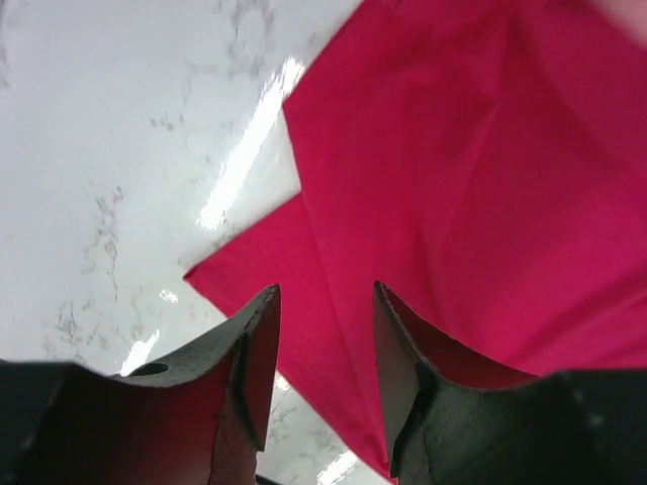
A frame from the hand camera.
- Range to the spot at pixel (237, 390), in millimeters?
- Approximately 80 mm.
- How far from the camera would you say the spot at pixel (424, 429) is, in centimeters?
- Approximately 6.9 cm.
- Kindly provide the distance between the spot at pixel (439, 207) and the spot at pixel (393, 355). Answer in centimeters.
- Approximately 16.6 cm.
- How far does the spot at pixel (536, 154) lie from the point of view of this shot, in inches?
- Approximately 9.1 in.
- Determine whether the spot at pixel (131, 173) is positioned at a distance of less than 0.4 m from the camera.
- Yep.
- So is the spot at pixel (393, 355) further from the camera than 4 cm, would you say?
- Yep.
